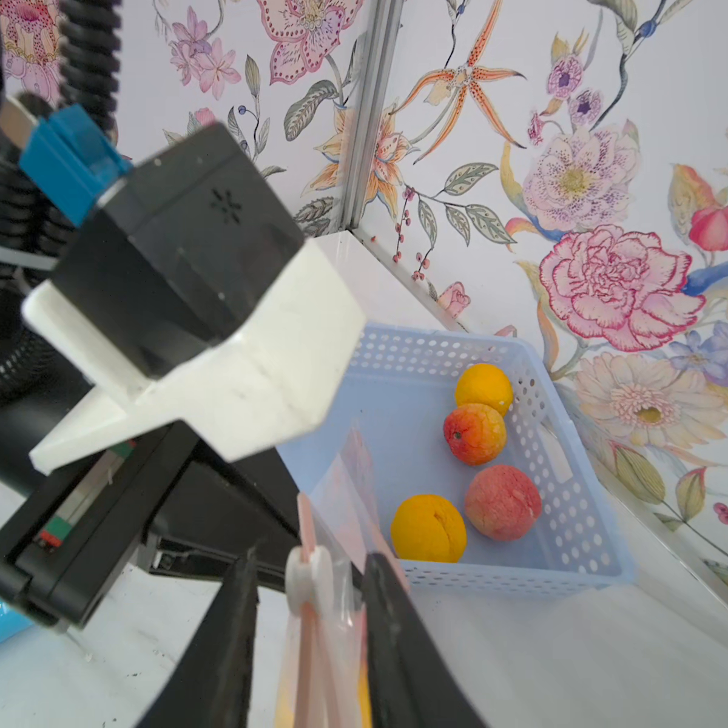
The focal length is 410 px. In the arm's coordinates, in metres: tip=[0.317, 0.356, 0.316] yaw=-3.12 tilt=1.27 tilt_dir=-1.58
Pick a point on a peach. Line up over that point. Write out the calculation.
Peach: at (472, 426)
Spot straight below the gripper: below the image
Offset right in the image ~ 0.202 m
Offset up in the image ~ 0.231 m
Image right, in the arm's axes = (cos(yaw), sin(yaw)) = (cos(-3.12), sin(-3.12)) = (-1.000, -0.022)
Image up, in the arm's axes = (-sin(yaw), cos(yaw)) = (0.022, -1.000)
Move = offset right * image right + offset up * image up = 0.202 * (-1.000, -0.022) + 0.231 * (0.022, -1.000) = (-0.197, -0.235) m
New position = tip + move = (0.317, 0.356) + (-0.197, -0.235) = (0.120, 0.121) m
Length of the move = sqrt((-0.197)**2 + (-0.235)**2) = 0.307 m
Lined up before the move (within 0.02 m)? 0.307 >= 0.02, so no
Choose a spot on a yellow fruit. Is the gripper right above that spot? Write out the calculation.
Yellow fruit: at (428, 529)
Spot straight below the gripper: below the image
Offset right in the image ~ 0.133 m
Offset up in the image ~ 0.124 m
Image right, in the arm's axes = (cos(yaw), sin(yaw)) = (cos(-3.12), sin(-3.12)) = (-1.000, -0.022)
Image up, in the arm's axes = (-sin(yaw), cos(yaw)) = (0.022, -1.000)
Move = offset right * image right + offset up * image up = 0.133 * (-1.000, -0.022) + 0.124 * (0.022, -1.000) = (-0.130, -0.127) m
New position = tip + move = (0.317, 0.356) + (-0.130, -0.127) = (0.187, 0.229) m
Length of the move = sqrt((-0.130)**2 + (-0.127)**2) = 0.182 m
Lined up (within 0.02 m)? 0.182 >= 0.02, so no
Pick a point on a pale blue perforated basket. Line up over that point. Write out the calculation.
Pale blue perforated basket: at (395, 395)
Spot straight below the gripper: below the image
Offset right in the image ~ 0.142 m
Offset up in the image ~ 0.303 m
Image right, in the arm's axes = (cos(yaw), sin(yaw)) = (cos(-3.12), sin(-3.12)) = (-1.000, -0.022)
Image up, in the arm's axes = (-sin(yaw), cos(yaw)) = (0.022, -1.000)
Move = offset right * image right + offset up * image up = 0.142 * (-1.000, -0.022) + 0.303 * (0.022, -1.000) = (-0.135, -0.306) m
New position = tip + move = (0.317, 0.356) + (-0.135, -0.306) = (0.182, 0.050) m
Length of the move = sqrt((-0.135)**2 + (-0.306)**2) = 0.334 m
Lined up before the move (within 0.02 m)? 0.334 >= 0.02, so no
